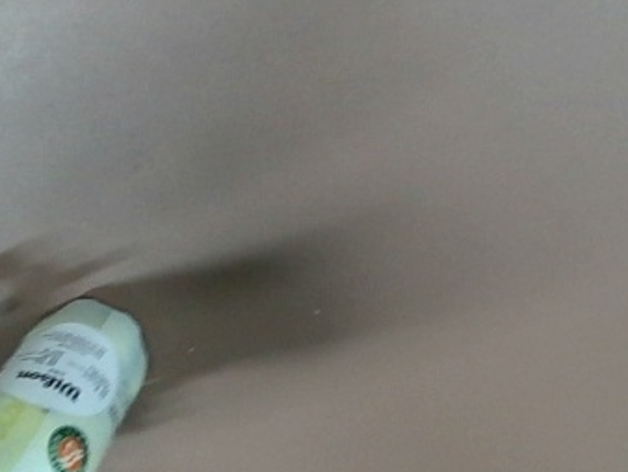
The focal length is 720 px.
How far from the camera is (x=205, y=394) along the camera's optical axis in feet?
1.56

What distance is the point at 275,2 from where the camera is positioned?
353 mm

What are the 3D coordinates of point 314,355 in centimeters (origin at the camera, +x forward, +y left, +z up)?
(45.2, -0.1, -7.6)

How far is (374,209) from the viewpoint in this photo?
1.308 feet

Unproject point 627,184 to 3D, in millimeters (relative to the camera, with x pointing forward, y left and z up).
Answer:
(375, -165, 27)

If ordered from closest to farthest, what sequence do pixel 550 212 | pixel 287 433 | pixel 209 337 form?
1. pixel 550 212
2. pixel 209 337
3. pixel 287 433

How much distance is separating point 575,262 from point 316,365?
169 millimetres

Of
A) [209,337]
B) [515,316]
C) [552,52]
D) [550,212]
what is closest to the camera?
[552,52]

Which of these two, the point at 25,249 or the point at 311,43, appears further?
the point at 25,249

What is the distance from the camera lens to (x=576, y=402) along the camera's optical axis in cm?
44.6

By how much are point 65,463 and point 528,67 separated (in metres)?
0.30

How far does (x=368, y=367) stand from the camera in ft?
1.48

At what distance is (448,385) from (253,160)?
189mm

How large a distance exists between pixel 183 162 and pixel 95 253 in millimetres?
85

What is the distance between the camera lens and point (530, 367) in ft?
1.43

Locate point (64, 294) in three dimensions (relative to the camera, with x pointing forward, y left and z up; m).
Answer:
(0.449, 0.155, -0.037)

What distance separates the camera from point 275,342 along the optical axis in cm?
45.0

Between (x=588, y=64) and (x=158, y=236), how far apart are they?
0.822 ft

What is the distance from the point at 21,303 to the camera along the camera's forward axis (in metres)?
0.46

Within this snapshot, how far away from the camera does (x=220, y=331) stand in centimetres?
45.0

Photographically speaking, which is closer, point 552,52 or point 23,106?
point 552,52

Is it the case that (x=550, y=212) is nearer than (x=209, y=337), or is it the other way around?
(x=550, y=212)

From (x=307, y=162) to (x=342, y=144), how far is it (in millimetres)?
22
